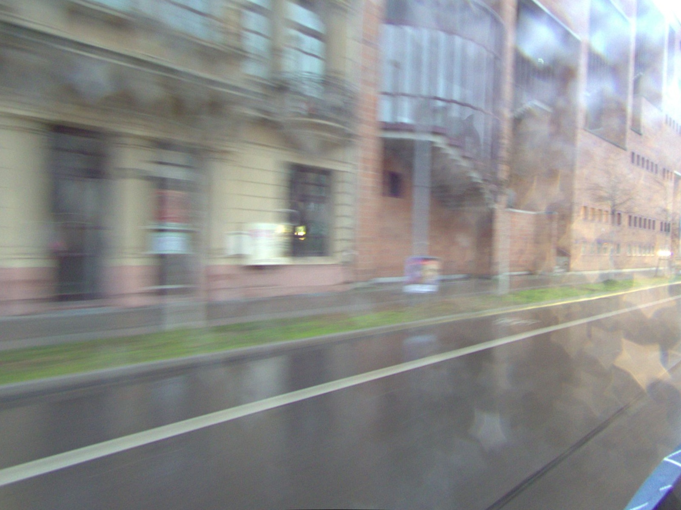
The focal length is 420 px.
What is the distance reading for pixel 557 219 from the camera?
24.7 meters

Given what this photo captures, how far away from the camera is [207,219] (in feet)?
32.5

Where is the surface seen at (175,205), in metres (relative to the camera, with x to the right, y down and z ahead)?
(-3.87, -1.11, 9.90)

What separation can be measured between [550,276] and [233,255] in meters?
17.4

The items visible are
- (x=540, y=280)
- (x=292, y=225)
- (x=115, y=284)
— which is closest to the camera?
(x=115, y=284)

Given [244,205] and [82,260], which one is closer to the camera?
[82,260]

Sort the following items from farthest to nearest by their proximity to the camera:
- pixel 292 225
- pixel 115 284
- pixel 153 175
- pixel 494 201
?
pixel 494 201 > pixel 292 225 > pixel 153 175 > pixel 115 284

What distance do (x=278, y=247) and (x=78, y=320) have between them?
15.4ft

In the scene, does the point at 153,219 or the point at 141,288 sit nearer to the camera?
the point at 141,288

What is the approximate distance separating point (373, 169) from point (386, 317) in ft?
19.8

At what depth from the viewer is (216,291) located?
32.0ft

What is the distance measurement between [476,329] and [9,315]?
16.9m

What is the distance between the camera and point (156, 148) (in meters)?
9.56

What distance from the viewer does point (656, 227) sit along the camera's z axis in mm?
33753

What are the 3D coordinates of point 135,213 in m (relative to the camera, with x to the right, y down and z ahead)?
(-4.20, -0.81, 8.66)

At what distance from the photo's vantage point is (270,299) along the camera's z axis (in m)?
10.2

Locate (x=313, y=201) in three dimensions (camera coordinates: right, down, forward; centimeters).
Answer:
(-78, -152, 1237)

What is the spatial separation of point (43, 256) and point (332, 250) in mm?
7110

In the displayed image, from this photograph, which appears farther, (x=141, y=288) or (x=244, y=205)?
(x=244, y=205)

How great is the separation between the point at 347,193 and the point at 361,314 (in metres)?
4.72

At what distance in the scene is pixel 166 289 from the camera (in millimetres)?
9774

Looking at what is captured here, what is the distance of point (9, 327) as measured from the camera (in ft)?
21.7

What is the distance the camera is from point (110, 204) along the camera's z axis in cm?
894
